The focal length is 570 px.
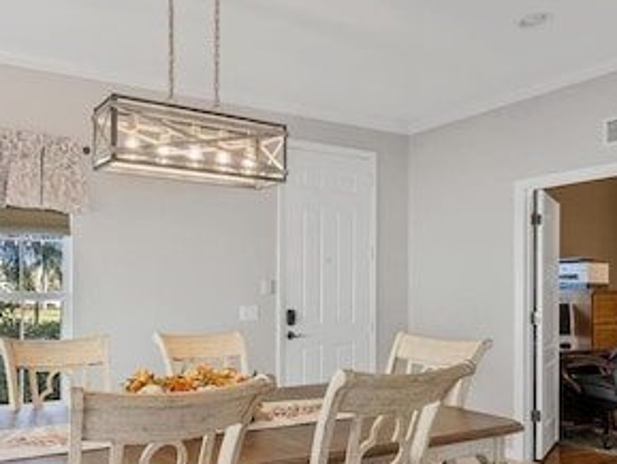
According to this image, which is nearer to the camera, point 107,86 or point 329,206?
point 107,86

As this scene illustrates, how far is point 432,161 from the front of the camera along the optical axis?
5378 mm

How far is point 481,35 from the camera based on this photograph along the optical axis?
12.5 ft

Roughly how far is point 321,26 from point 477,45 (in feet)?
3.44

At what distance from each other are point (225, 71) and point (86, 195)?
1279 millimetres

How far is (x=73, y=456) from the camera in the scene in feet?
3.85

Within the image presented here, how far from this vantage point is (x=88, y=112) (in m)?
3.67

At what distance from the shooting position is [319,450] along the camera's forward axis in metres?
1.63

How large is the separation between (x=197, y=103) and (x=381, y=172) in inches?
72.9

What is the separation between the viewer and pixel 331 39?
12.0 feet

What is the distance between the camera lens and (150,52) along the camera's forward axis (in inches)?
141

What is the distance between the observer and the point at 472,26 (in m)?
3.67

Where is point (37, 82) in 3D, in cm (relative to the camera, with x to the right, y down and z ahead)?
(-172, -95, 346)

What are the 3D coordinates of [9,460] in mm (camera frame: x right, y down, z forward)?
(-864, 662, 1462)

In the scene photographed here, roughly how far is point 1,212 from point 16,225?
0.37ft

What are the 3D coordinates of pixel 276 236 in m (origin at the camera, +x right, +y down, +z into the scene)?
(-0.28, 0.05, 4.55)

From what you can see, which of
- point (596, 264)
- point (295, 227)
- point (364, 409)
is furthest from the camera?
point (596, 264)

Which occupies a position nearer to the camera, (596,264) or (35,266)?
(35,266)

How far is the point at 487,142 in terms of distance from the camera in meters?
5.00

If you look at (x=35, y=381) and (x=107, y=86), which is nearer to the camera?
(x=35, y=381)

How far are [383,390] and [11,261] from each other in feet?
8.81

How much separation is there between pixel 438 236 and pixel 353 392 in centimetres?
378

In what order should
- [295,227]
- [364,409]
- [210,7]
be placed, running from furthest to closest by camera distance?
[295,227], [210,7], [364,409]
